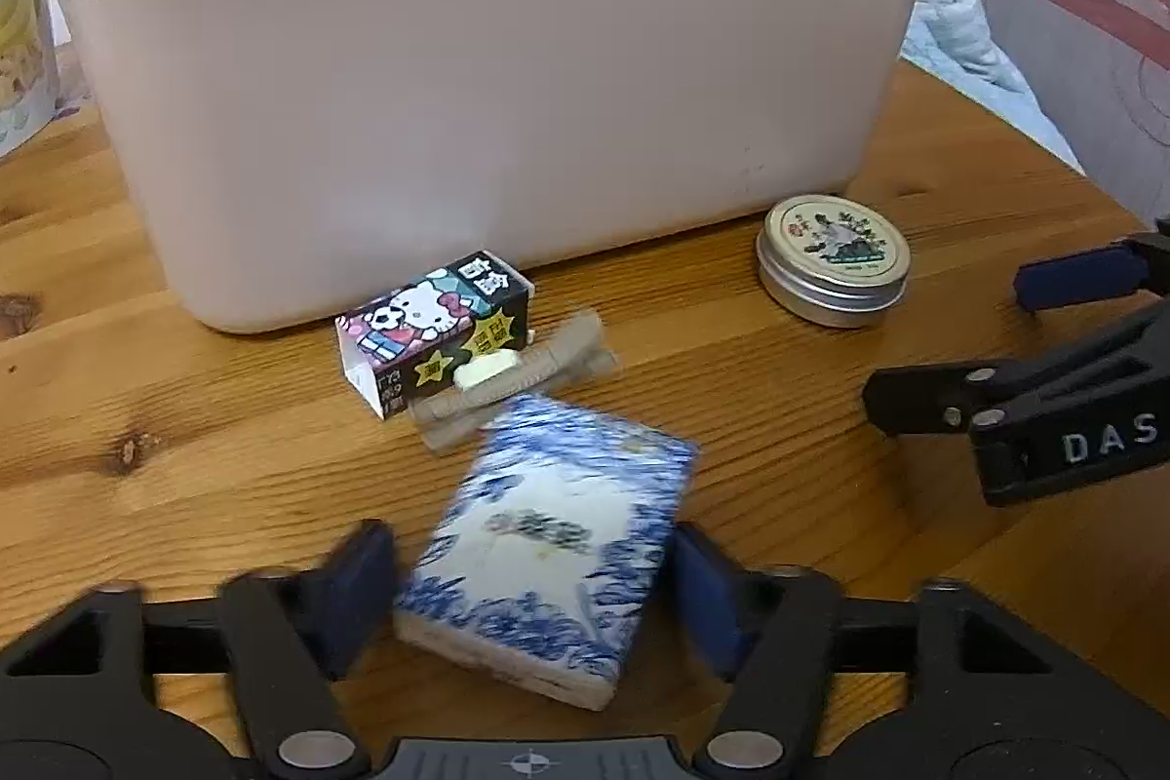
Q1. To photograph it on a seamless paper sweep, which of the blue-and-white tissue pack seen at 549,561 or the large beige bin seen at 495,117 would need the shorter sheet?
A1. the blue-and-white tissue pack

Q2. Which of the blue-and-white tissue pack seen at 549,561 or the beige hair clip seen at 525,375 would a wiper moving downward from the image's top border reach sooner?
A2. the beige hair clip

